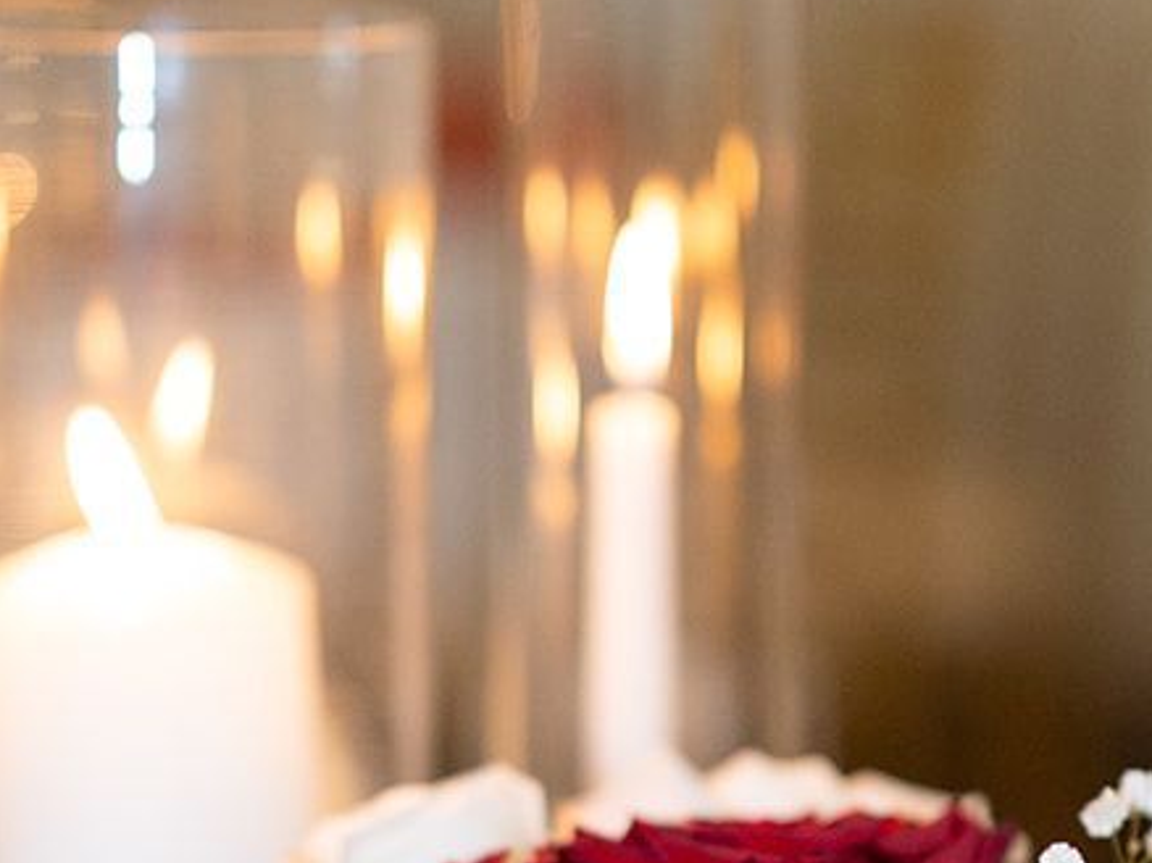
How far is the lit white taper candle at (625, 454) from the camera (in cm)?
205.2
